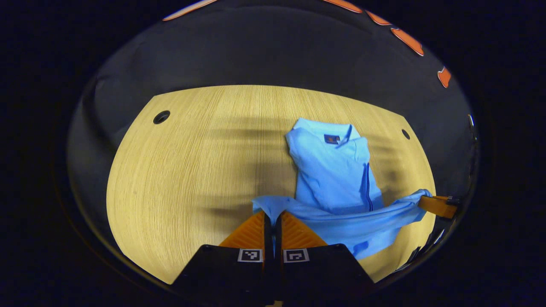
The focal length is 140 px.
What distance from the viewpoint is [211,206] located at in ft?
0.634

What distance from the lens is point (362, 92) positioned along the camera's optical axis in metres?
0.352

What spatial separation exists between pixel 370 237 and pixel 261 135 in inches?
11.91

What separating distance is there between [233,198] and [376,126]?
0.433 metres

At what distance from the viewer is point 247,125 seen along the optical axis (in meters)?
0.278

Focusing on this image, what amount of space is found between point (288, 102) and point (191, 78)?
308 mm

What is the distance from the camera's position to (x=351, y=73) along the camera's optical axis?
28.9cm

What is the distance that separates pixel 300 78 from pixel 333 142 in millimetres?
244

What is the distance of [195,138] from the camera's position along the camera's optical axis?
0.852 ft

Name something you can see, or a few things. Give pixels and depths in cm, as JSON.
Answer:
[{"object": "table", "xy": [192, 170], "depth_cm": 22.2}, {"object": "shirt", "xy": [337, 178], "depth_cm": 22.0}]

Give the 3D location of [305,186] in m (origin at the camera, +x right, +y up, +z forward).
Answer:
(0.051, -0.057, 0.215)

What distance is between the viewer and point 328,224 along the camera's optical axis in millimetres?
162

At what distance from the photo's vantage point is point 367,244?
0.145 meters

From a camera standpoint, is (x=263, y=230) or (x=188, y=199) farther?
(x=188, y=199)

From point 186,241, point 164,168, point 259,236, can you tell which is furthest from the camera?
point 164,168

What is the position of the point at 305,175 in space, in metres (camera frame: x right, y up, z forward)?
(0.053, -0.036, 0.221)

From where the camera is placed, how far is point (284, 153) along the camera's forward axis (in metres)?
0.249

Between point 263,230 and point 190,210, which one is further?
point 190,210
